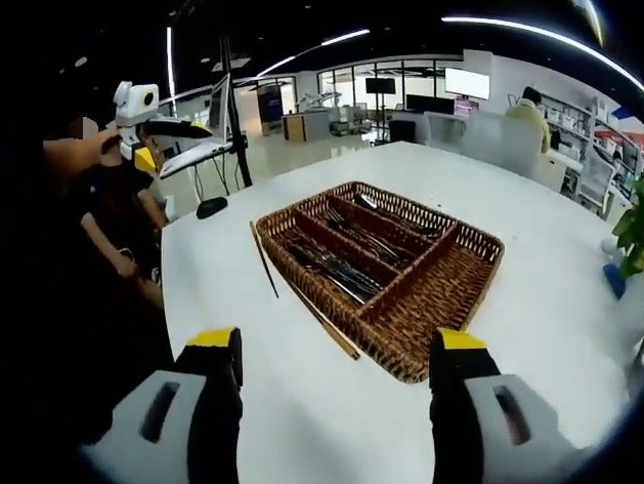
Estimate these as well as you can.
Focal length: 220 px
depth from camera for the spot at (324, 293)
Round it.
approx. 0.24 m
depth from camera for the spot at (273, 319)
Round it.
approx. 0.26 m
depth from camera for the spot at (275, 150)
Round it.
approx. 4.66 m
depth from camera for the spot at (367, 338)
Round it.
approx. 0.20 m
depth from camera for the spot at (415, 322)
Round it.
approx. 0.23 m
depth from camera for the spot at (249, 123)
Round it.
approx. 5.66 m
